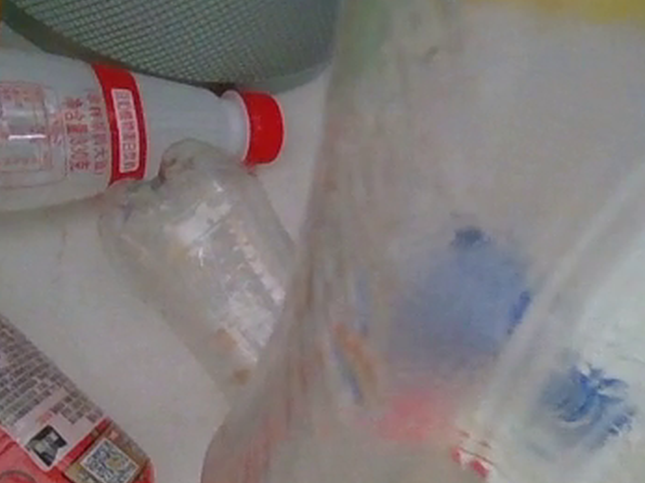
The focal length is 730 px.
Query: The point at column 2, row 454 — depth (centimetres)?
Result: Roughly 20 cm.
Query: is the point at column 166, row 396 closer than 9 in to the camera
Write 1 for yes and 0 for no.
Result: 0
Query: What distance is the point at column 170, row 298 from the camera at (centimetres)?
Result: 29 cm or so.
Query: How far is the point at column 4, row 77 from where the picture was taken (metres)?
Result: The camera is 0.25 m from the point at column 4, row 77.
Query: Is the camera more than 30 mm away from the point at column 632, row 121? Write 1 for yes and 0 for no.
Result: 1
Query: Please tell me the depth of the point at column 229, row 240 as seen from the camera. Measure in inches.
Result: It's about 11 in away.
